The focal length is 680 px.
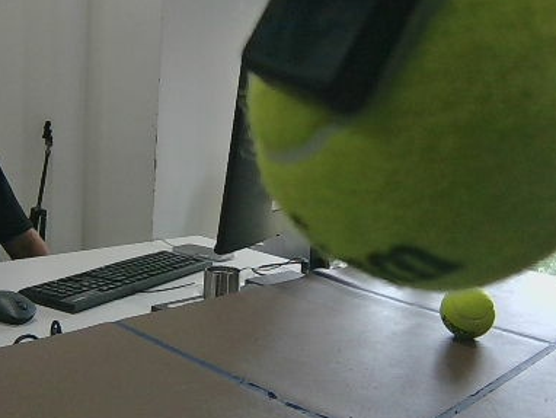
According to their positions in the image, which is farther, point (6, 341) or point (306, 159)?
point (6, 341)

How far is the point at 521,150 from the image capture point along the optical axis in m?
0.112

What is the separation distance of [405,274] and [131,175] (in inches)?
97.78

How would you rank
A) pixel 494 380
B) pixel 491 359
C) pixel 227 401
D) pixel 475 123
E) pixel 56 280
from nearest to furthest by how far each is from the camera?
pixel 475 123 → pixel 227 401 → pixel 494 380 → pixel 491 359 → pixel 56 280

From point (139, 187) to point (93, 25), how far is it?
0.641m

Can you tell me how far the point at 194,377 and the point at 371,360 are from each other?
21.3cm

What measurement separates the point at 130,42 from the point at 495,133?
8.216 feet

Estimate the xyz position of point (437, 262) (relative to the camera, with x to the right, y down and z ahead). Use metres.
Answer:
(0.029, 0.010, 0.125)

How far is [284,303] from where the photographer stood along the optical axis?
96.7cm

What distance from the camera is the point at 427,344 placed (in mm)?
840

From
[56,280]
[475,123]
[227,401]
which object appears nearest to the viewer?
[475,123]

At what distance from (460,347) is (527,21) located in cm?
78.3

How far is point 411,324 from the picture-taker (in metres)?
0.921

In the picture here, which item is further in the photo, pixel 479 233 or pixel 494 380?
pixel 494 380

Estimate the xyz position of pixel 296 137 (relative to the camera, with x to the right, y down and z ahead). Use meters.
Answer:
(0.003, -0.013, 0.125)

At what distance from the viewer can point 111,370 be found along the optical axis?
2.246 feet

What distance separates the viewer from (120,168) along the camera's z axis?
2.573 metres

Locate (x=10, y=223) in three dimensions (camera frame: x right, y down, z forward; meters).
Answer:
(-0.641, 0.035, 1.603)

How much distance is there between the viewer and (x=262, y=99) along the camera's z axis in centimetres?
12.9

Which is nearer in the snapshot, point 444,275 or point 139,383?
point 444,275

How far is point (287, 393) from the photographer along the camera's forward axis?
2.182 feet

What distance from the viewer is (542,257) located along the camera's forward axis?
0.417 ft

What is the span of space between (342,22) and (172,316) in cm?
79.7
